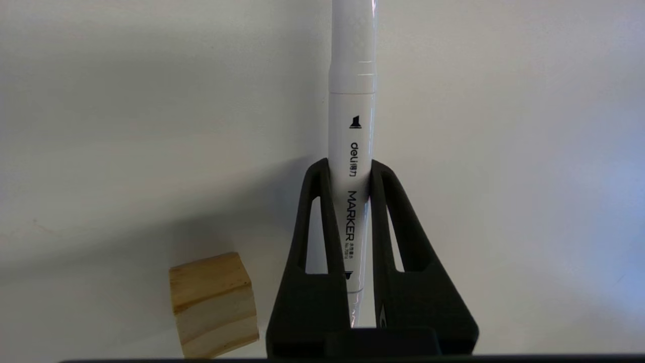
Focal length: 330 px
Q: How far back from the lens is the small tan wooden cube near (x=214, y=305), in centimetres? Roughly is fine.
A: 11
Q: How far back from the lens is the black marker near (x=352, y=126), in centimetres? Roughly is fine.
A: 11
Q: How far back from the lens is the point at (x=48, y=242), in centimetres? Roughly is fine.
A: 10
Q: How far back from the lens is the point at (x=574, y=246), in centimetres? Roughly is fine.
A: 26
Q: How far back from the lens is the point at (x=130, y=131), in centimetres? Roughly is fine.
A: 10
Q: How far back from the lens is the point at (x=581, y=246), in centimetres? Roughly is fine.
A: 27
